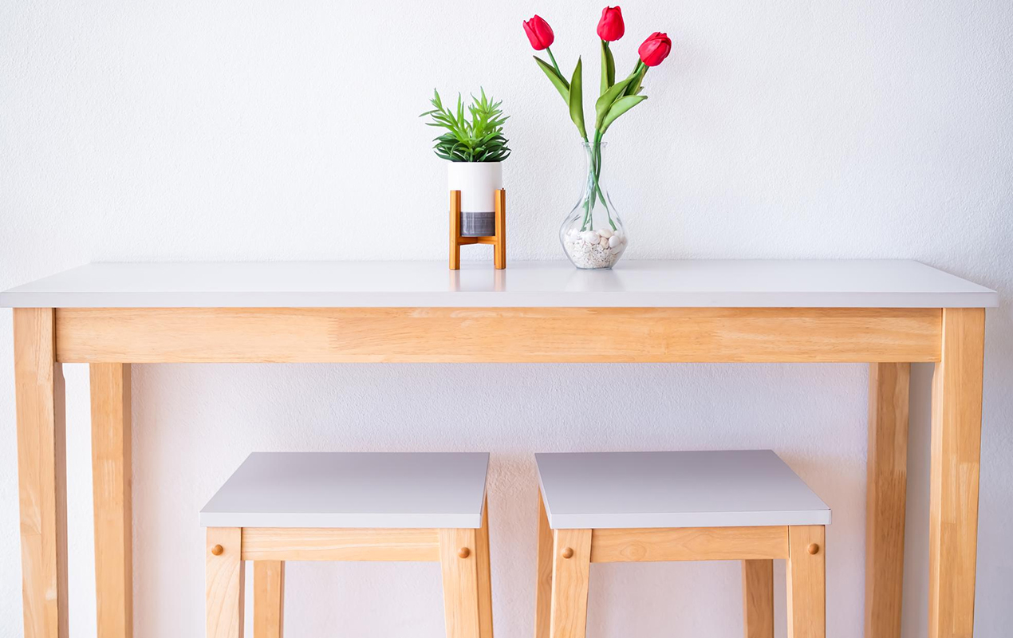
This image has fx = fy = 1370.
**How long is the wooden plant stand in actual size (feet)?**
0.4 ft.

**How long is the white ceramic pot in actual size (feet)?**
0.4 ft.

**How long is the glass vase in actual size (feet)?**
0.6 ft.

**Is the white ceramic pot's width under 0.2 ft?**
Nope.

